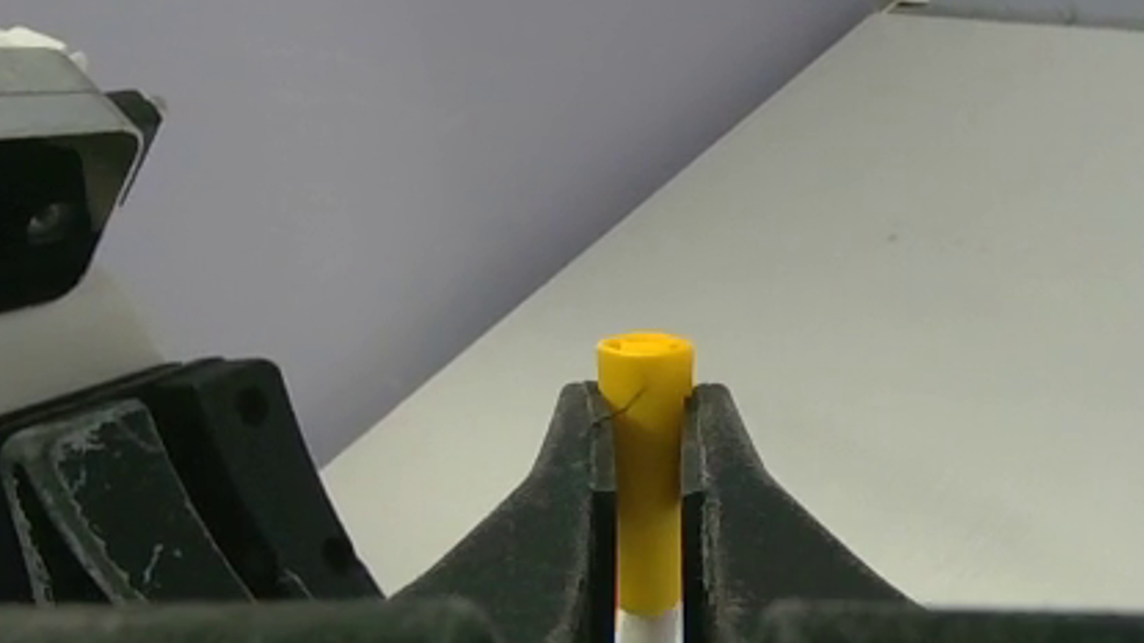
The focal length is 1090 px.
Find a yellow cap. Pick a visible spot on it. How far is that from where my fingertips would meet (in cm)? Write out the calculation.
Where the fingertips would meet: at (652, 408), depth ~ 15.0 cm
Yellow cap: at (646, 368), depth ~ 13.4 cm
Forward = object depth - fingertip depth = 13.4 - 15.0 = -1.6 cm
Right of the fingertips ~ -0.1 cm
Down from the fingertips ~ -0.7 cm
Distance = sqrt(forward**2 + right**2 + down**2) = sqrt((-1.6)**2 + (-0.1)**2 + (-0.7)**2) = 1.7 cm
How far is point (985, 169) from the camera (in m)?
0.635
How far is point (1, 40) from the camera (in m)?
0.178
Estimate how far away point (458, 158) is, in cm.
75.8
